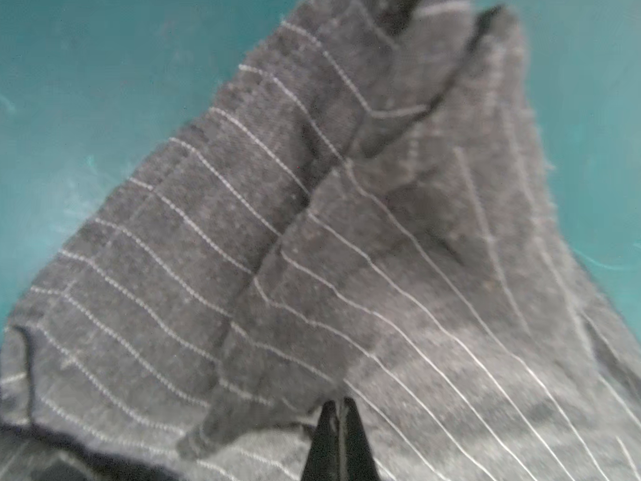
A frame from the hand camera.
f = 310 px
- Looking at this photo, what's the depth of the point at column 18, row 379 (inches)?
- 3.2 in.
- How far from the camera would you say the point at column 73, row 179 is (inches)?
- 2.9 in.
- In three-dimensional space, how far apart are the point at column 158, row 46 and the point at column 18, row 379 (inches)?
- 3.3 in.
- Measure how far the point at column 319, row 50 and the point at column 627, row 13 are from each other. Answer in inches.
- 3.1 in.
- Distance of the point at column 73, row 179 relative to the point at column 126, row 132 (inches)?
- 0.6 in.
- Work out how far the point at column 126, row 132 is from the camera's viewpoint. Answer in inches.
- 2.9 in.
